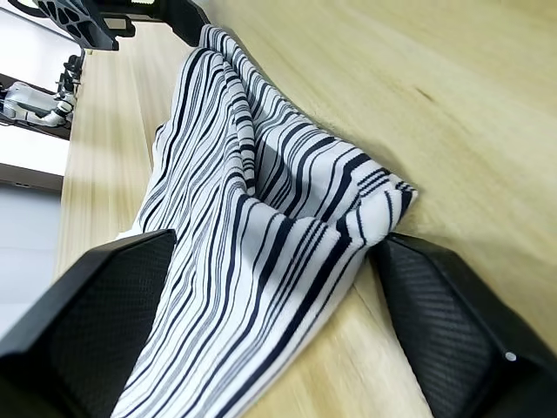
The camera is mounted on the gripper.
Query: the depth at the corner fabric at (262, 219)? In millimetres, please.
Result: ~110 millimetres
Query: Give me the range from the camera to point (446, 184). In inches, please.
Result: ~3.2 inches
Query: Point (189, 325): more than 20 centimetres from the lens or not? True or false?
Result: false
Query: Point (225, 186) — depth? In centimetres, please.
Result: ~14.1 centimetres
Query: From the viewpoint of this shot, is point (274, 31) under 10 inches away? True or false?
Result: true
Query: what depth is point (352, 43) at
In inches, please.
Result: ~4.6 inches
